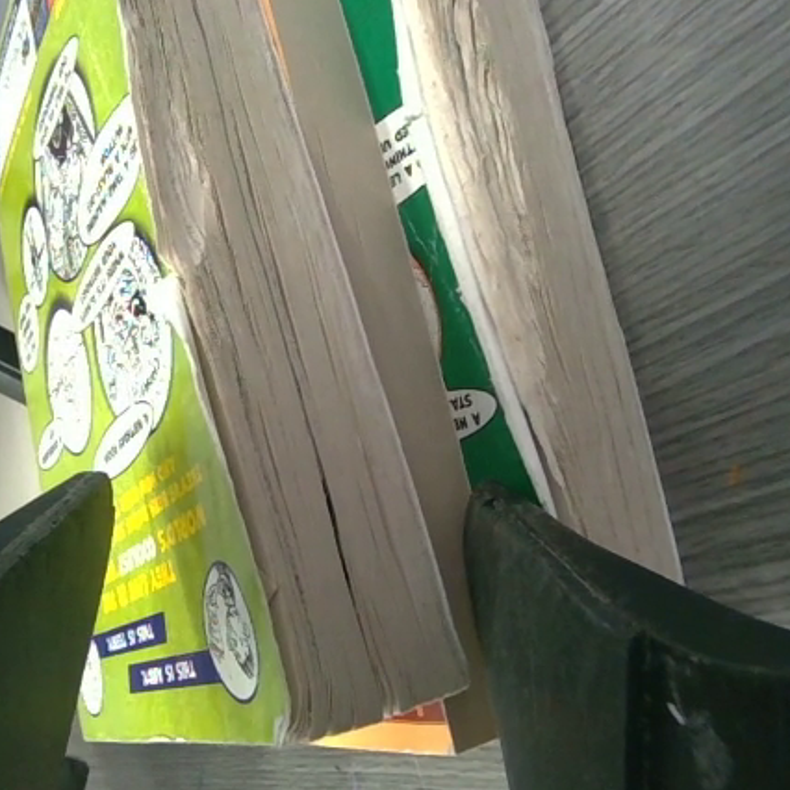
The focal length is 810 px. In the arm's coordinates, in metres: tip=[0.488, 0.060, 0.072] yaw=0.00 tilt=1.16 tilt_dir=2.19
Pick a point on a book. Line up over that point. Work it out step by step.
Book: pixel (230, 368)
Spot straight below the gripper: (283, 492)
Gap right in the image ~ 0.012 m (measured in the arm's xy plane; from this camera angle, the point appears left of the landing spot)
Gap up in the image ~ 0.023 m
Image right, in the arm's axes = (cos(yaw), sin(yaw)) = (cos(0.00), sin(0.00)) = (1.000, 0.000)
Image up, in the arm's axes = (-sin(yaw), cos(yaw)) = (0.000, 1.000)
Move = gap right * image right + gap up * image up = 0.012 * (1.000, 0.000) + 0.023 * (0.000, 1.000) = (0.012, 0.023) m
New position = tip + move = (0.488, 0.060) + (0.012, 0.023) = (0.500, 0.083) m
Length of the move = sqrt(0.012**2 + 0.023**2) = 0.026 m
Lined up before the move (within 0.02 m)? 0.026 >= 0.02, so no
